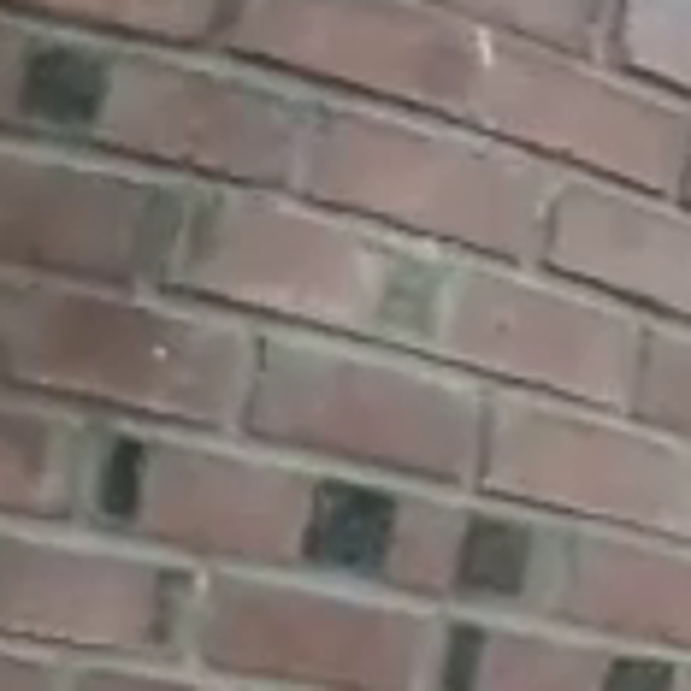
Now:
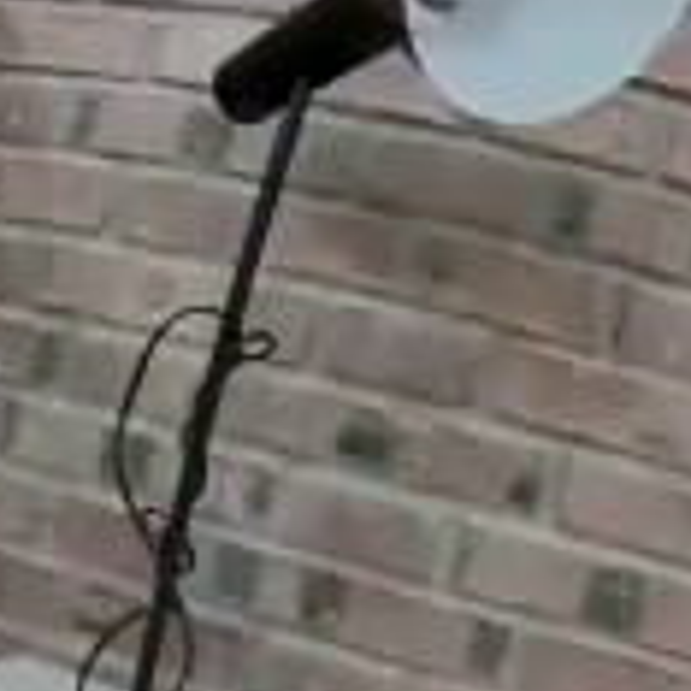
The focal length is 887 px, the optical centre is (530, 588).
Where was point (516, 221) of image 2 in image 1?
out of view
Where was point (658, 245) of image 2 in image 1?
out of view
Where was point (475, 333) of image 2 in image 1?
out of view
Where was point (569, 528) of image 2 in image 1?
out of view
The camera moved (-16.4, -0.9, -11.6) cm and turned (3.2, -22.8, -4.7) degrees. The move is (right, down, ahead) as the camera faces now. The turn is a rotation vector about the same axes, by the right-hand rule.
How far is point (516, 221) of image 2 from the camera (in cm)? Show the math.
Same point in image 1: out of view, so can't triangulate
Estimated depth ≈ 53.7 cm
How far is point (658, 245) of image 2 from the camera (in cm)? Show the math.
Same point in image 1: out of view, so can't triangulate
Estimated depth ≈ 53.1 cm
